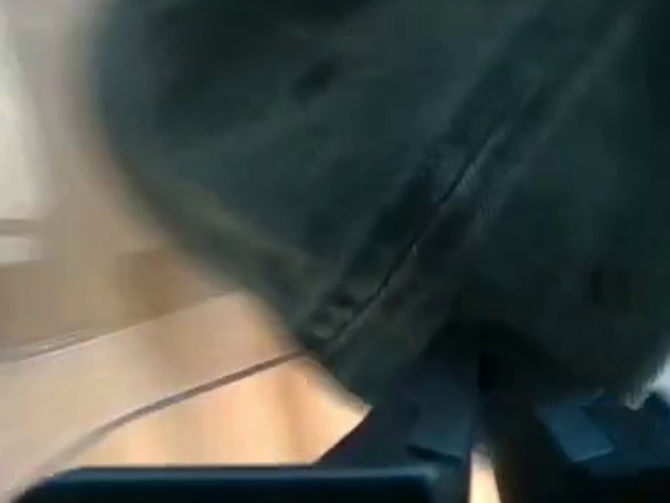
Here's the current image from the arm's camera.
### Estimate depth: the point at (272, 339).
[A] 25.2 cm
[B] 13.1 cm
A

### Need depth of the point at (134, 405) from the camera.
[A] 23.3 cm
[B] 61.8 cm
[C] 38.0 cm
[D] 14.3 cm
A

### Is the point at (466, 362) more in the foreground than the point at (62, 353)?
[A] No
[B] Yes
B

### The point at (219, 442) from the point at (466, 362), distance?
[A] 11.3 cm
[B] 18.5 cm
[C] 6.9 cm
B

### Camera-to-point at (240, 445) range?
[A] 24.8 cm
[B] 13.5 cm
A

### What distance is there between the point at (62, 353) and the point at (272, 339)?
[A] 14.8 cm
[B] 4.0 cm
[C] 7.7 cm
C

### How far from the camera would you say the point at (226, 350) is?
[A] 35.2 cm
[B] 24.5 cm
B

